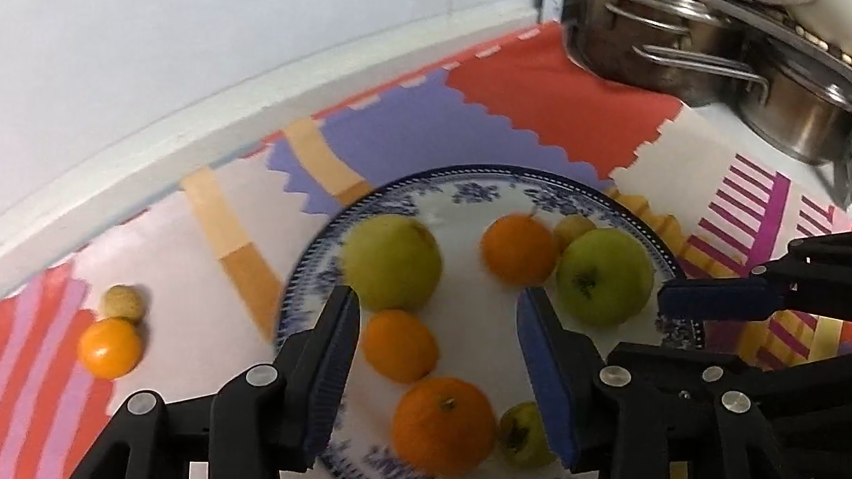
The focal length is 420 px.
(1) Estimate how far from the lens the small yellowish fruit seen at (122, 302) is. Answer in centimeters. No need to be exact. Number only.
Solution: 18
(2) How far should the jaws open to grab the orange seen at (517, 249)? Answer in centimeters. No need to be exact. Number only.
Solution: 4
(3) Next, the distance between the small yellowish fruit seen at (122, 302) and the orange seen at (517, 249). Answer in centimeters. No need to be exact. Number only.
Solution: 22
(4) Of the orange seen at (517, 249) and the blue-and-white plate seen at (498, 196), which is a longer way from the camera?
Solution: blue-and-white plate
